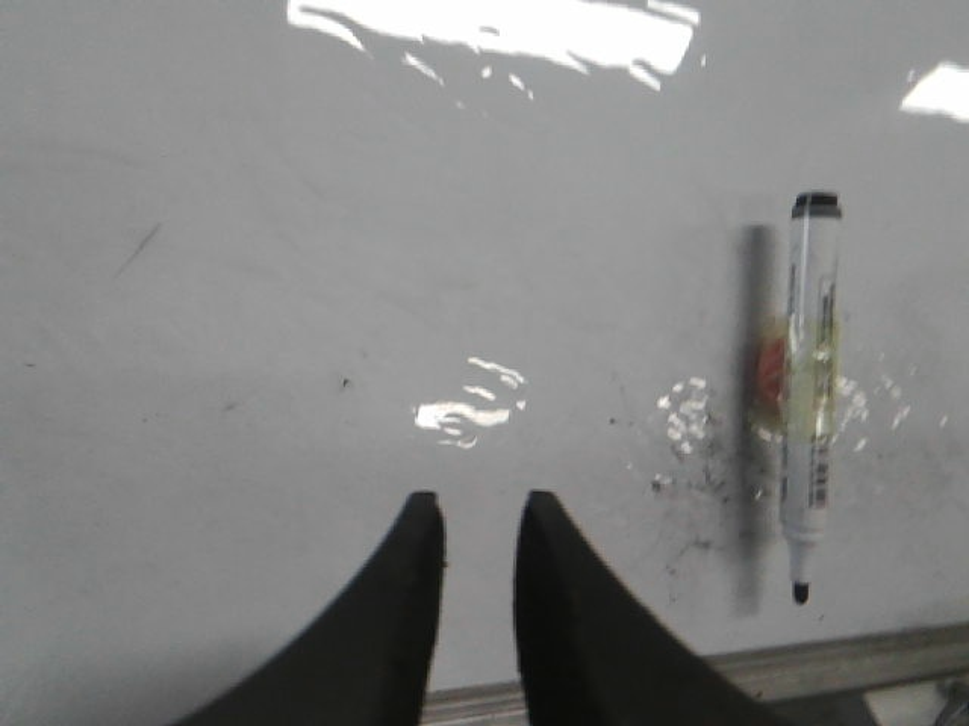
From the hand's current position, the marker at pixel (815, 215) is to the right.
To be level with the marker, the gripper must still advance 143mm.
